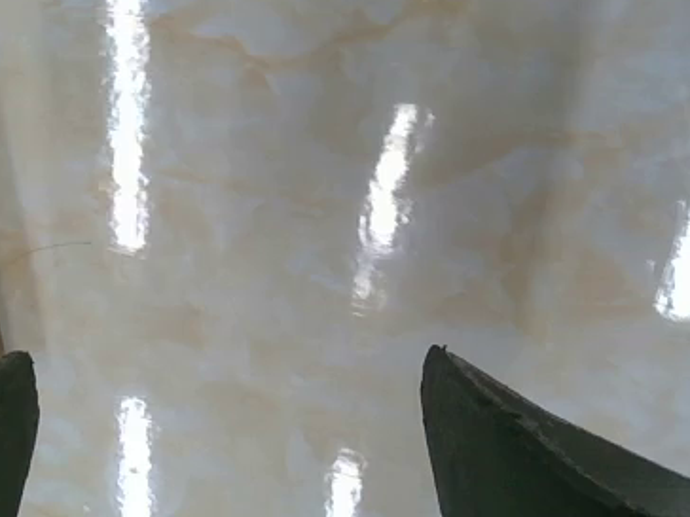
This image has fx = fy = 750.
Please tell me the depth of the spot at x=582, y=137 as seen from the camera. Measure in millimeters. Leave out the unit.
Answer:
182
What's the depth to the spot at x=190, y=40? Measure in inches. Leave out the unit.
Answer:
7.7
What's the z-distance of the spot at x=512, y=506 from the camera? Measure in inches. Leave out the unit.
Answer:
4.0
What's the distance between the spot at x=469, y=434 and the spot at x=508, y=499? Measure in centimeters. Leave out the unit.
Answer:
1.7
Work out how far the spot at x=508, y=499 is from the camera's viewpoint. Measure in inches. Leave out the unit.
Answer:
4.0
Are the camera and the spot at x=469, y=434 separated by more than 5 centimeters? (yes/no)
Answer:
Yes.
